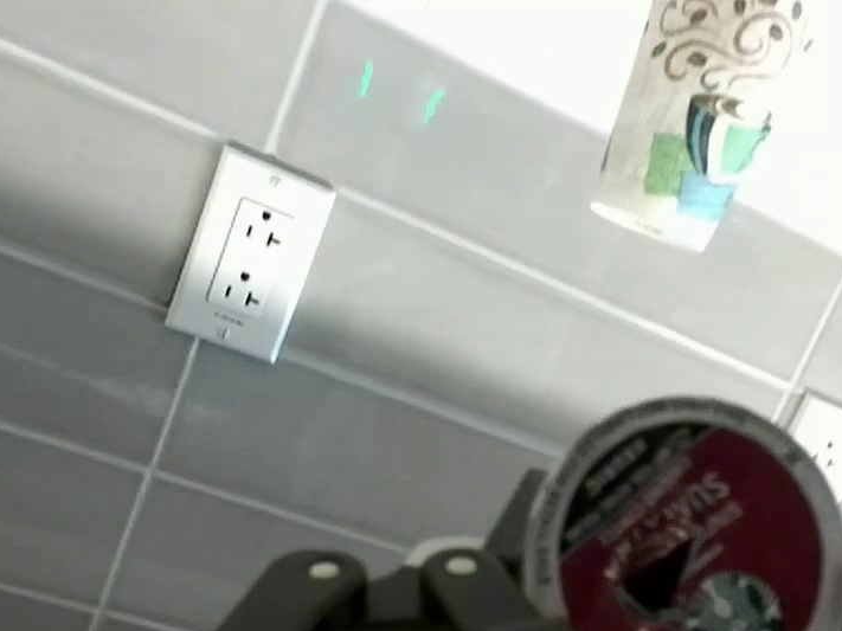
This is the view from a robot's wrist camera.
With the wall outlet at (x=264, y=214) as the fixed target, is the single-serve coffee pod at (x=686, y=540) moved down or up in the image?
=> up
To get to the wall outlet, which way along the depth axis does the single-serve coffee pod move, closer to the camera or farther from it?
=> farther
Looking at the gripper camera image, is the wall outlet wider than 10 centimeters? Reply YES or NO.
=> NO
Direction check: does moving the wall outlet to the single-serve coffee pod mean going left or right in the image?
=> right
